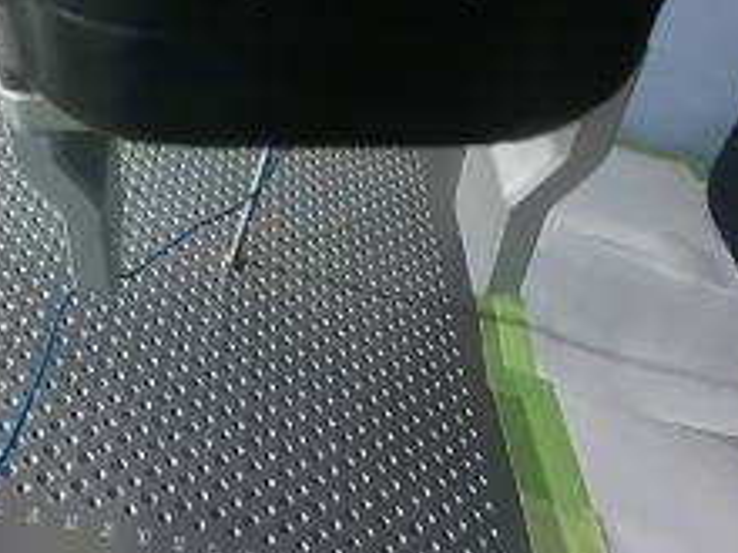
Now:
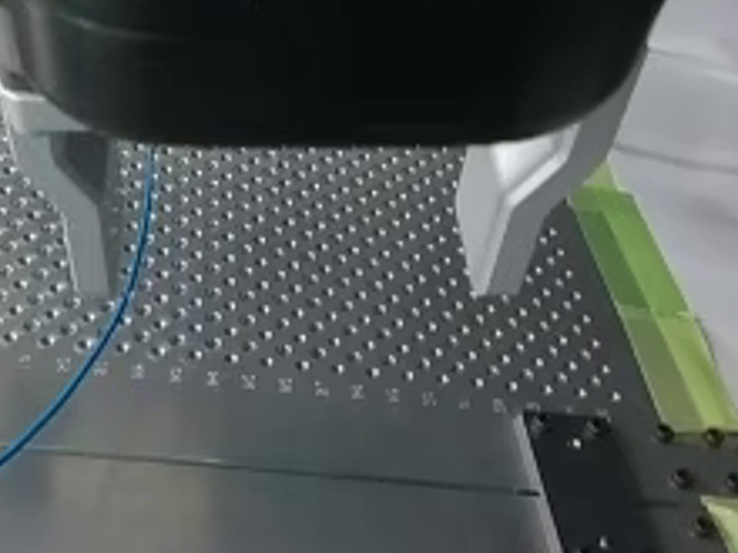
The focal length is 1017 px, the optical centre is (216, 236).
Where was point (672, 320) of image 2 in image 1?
[574, 516]
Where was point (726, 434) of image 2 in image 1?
out of view
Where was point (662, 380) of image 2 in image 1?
out of view
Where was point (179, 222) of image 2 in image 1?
[104, 364]
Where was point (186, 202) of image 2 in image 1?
[114, 344]
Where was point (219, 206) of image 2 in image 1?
[146, 351]
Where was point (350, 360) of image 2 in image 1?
[248, 524]
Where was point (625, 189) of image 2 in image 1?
[546, 376]
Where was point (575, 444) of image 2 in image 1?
out of view
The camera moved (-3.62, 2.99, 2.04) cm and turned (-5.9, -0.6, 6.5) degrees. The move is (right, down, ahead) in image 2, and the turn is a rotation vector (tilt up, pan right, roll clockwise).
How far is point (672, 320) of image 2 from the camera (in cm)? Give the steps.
Match in image 1: (574, 516)
Lens distortion: small
Without the rotation = (574, 516) rotated by (5.9, 0.6, -6.5) degrees = (602, 365)
Shift in x = 602 - 672 = -70 px
Pixels from centre = 602 - 216 = 386 px
Depth = (focal length * move right - pixels from centre * move ahead) / shift = (1017 * (-3.62) - 386 * 2.04) / (-70) = (-3681.54 - 787.44) / (-70) = -4468.98 / (-70) = 63.8 cm
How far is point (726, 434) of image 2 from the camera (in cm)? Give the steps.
Match in image 1: out of view, so can't triangulate
Depth by eye ~ 57.1 cm
